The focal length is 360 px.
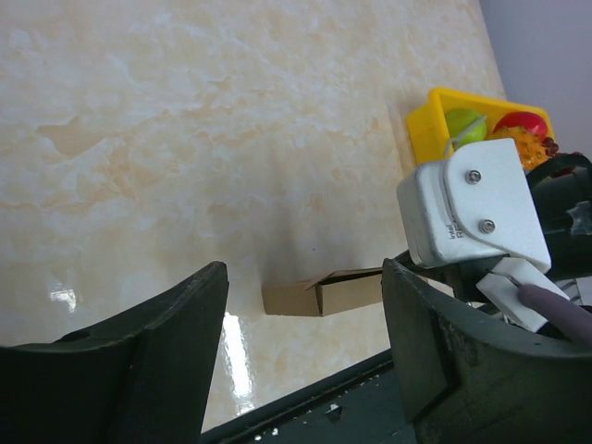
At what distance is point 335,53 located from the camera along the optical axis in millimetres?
464

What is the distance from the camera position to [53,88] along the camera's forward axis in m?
0.272

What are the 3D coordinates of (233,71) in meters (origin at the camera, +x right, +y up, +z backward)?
(-0.069, 0.154, -0.368)

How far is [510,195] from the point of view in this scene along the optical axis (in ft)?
0.448

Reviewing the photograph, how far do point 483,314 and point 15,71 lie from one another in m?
0.333

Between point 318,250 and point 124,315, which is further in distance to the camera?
point 318,250

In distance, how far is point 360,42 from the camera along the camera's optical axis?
19.64 inches

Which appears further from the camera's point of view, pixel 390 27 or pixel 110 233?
pixel 390 27

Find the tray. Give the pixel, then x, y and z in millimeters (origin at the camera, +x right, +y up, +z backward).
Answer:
(435, 102), at (173, 155, -463)

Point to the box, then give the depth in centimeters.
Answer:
[324, 297], 26.6 centimeters

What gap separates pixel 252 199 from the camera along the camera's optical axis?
1.150 feet

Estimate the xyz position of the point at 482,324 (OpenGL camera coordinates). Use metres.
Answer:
(0.041, -0.023, -0.082)

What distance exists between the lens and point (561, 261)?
18.3cm

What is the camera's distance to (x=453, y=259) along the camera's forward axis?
0.133m

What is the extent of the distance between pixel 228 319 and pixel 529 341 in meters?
0.273

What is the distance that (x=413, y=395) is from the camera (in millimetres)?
105

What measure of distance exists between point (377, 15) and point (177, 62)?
13.62 inches

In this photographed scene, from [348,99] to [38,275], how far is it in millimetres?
375

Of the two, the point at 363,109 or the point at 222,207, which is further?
the point at 363,109
